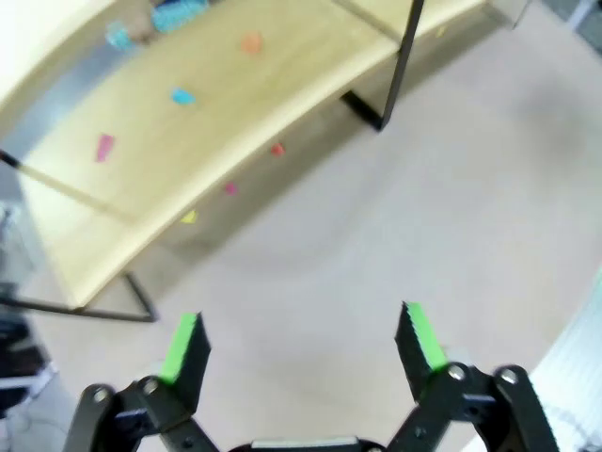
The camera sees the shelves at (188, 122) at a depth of 11.2 inches.
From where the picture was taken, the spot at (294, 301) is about 15.9 inches away.
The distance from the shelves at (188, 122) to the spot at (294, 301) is 9.3 inches.
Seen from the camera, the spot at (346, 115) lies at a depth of 18.2 inches.
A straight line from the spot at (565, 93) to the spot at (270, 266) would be 24.1 inches long.
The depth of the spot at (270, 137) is 11.0 inches.
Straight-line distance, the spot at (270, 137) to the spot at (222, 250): 7.6 inches.
